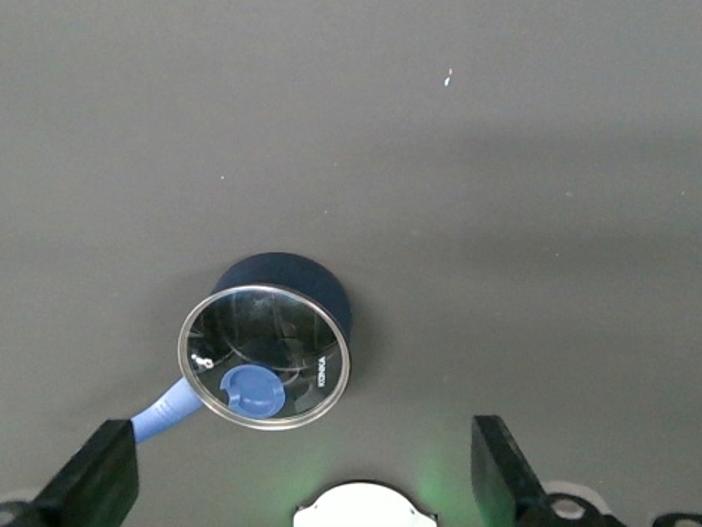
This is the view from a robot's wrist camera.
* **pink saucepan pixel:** can't see any pink saucepan
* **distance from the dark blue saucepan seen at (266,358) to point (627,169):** 39.1 cm
